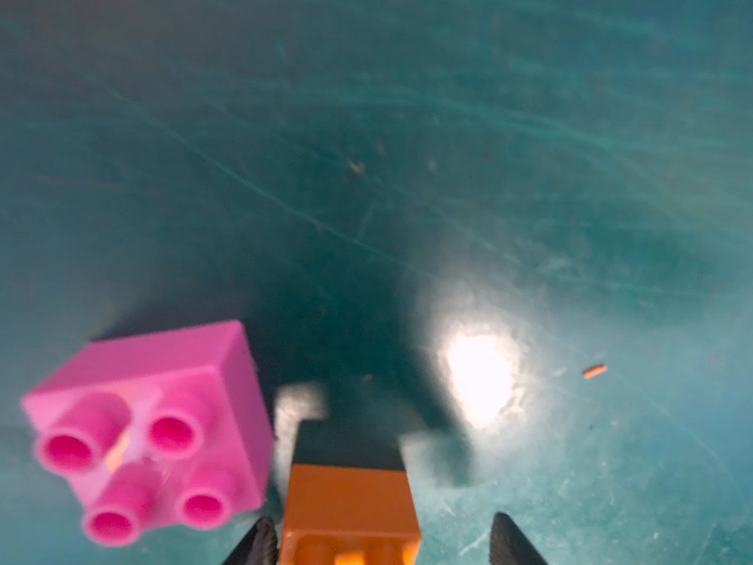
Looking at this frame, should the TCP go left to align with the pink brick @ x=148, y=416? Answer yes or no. yes
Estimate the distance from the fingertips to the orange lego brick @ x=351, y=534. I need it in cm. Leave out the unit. 2.0
